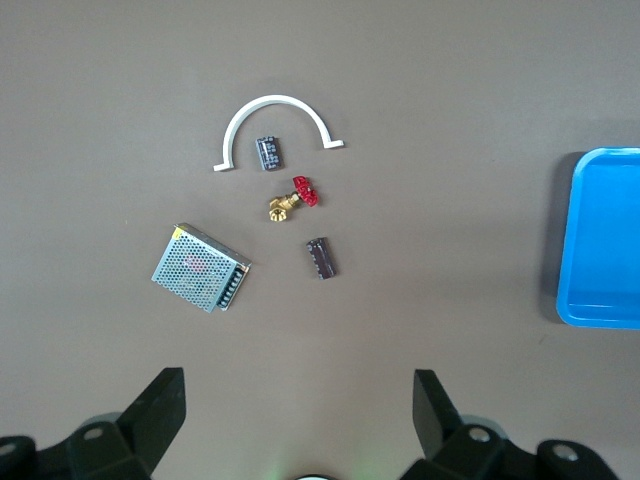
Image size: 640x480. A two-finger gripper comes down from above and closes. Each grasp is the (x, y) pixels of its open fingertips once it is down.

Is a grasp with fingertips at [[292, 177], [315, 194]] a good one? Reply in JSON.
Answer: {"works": false, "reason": "finger_hits_object"}

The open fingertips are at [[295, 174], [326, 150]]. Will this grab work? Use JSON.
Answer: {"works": false, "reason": "finger_hits_object"}

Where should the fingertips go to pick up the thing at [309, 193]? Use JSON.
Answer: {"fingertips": [[296, 197], [317, 183]]}

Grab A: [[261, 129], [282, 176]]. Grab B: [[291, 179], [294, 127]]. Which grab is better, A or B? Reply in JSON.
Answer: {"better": "A", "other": "misses"}

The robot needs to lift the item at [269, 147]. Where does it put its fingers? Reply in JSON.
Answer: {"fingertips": [[256, 157], [285, 150]]}

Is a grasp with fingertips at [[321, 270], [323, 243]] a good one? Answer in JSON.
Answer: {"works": false, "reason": "too_narrow"}

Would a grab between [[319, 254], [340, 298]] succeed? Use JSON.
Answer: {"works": false, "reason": "finger_hits_object"}

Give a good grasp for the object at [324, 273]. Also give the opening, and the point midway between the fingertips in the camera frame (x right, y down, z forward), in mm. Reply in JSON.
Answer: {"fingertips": [[309, 262], [335, 251]], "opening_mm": 45, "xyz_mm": [-1, 20, 618]}

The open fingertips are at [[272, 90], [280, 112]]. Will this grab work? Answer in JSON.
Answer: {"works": true}

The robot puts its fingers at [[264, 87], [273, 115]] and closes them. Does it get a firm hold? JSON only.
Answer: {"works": true}

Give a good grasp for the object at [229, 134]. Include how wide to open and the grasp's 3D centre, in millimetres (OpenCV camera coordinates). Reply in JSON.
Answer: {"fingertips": [[266, 91], [270, 111]], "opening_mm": 29, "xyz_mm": [-83, -216, 584]}

